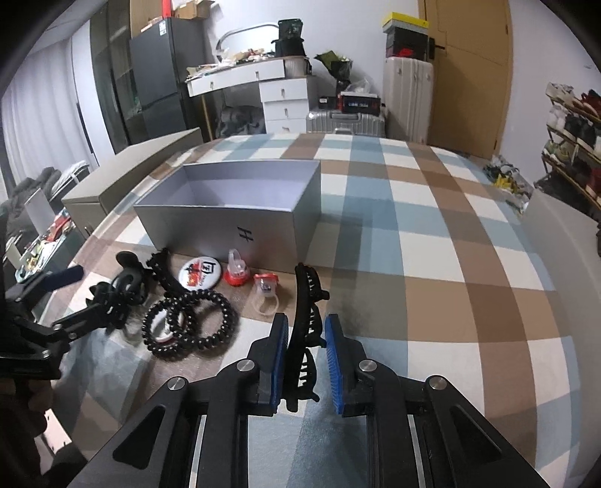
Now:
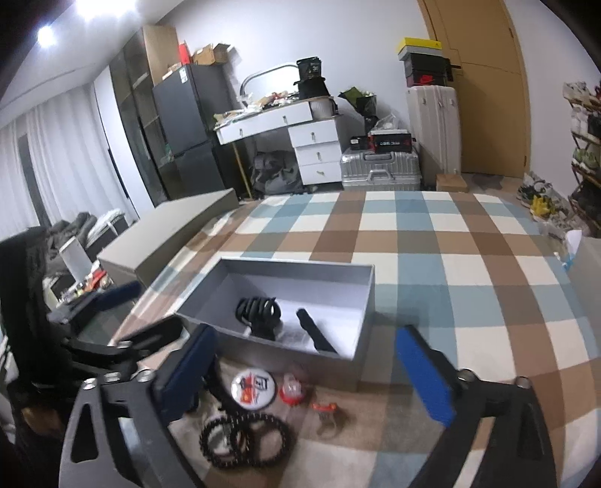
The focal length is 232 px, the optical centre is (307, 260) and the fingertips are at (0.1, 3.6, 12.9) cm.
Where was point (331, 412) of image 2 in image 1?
[273, 284]
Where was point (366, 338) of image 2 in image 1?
[311, 228]
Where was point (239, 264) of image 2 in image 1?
[198, 170]
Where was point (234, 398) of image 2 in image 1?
[181, 282]
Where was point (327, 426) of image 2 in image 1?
[269, 303]
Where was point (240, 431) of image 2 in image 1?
[182, 311]
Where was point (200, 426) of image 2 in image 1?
[145, 317]
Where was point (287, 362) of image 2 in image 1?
[232, 236]
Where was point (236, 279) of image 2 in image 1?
[194, 186]
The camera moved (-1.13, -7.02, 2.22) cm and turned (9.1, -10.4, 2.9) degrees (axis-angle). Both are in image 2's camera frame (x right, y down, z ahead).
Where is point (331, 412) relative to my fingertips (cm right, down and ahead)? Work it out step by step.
Same point in image 1: (273, 284)
Lens distortion: too large to triangulate
Depth ≈ 15.0 cm
Right of the camera ≈ 1.9 cm
Down from the camera ≈ 11.7 cm
From the fingertips = (right, down, depth) − fingertips = (1.9, 11.7, 15.0) − (0.1, 3.6, 12.9) = (1.8, 8.1, 2.1) cm
Between the fingers? no
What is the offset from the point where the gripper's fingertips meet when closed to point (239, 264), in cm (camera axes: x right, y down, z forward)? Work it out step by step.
Same point in image 1: (198, 170)
Lens distortion: too large to triangulate
Depth ≈ 26.7 cm
Right of the camera ≈ -8.1 cm
Down from the camera ≈ 0.5 cm
From the fingertips = (right, down, depth) − fingertips = (-8.1, 0.5, 26.7) − (0.1, 3.6, 12.9) = (-8.2, -3.1, 13.8) cm
Between the fingers? no
